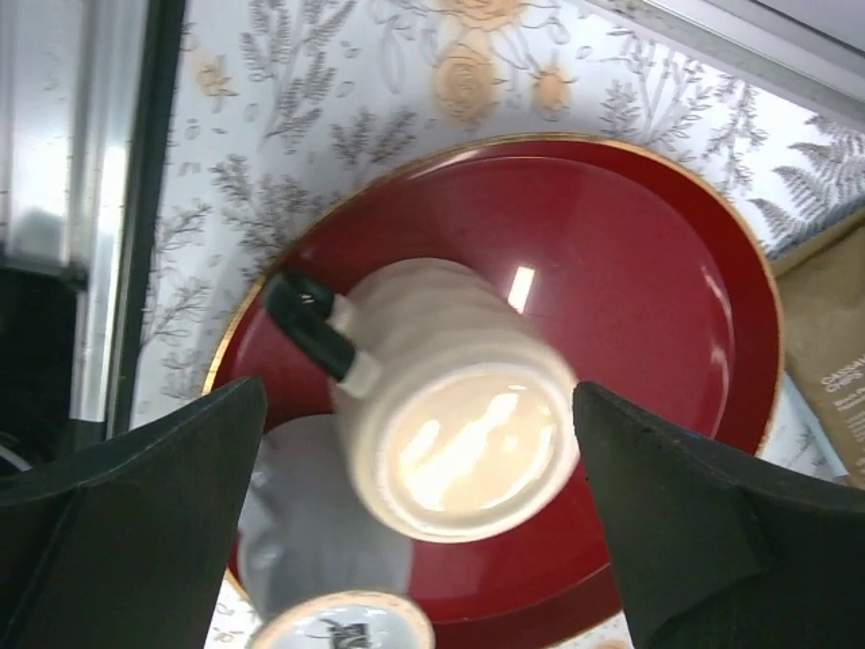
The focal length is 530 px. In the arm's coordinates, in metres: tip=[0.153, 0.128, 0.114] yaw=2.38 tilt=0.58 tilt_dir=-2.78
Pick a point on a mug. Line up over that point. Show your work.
Mug: at (452, 392)
Going straight down, the gripper lands at: (407, 376)
Offset right in the image ~ 0.013 m
Offset up in the image ~ -0.005 m
Image right, in the arm's axes = (cos(yaw), sin(yaw)) = (cos(2.38), sin(2.38)) = (-0.724, 0.690)
Image up, in the arm's axes = (-sin(yaw), cos(yaw)) = (-0.690, -0.724)
Move = offset right * image right + offset up * image up = 0.013 * (-0.724, 0.690) + (-0.005) * (-0.690, -0.724) = (-0.006, 0.013) m
New position = tip + move = (0.153, 0.128) + (-0.006, 0.013) = (0.147, 0.141) m
Distance to move = sqrt((-0.006)**2 + 0.013**2) = 0.014 m
Already lined up (within 0.02 m)? 0.014 < 0.02, so yes
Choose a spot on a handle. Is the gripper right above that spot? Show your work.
Handle: at (307, 311)
Going straight down, the gripper lands at: (407, 376)
Offset right in the image ~ -0.027 m
Offset up in the image ~ 0.012 m
Image right, in the arm's axes = (cos(yaw), sin(yaw)) = (cos(2.38), sin(2.38)) = (-0.724, 0.690)
Image up, in the arm's axes = (-sin(yaw), cos(yaw)) = (-0.690, -0.724)
Move = offset right * image right + offset up * image up = -0.027 * (-0.724, 0.690) + 0.012 * (-0.690, -0.724) = (0.011, -0.027) m
New position = tip + move = (0.153, 0.128) + (0.011, -0.027) = (0.164, 0.101) m
Distance to move = sqrt(0.011**2 + (-0.027)**2) = 0.029 m
Lined up (within 0.02 m)? 0.029 >= 0.02, so no
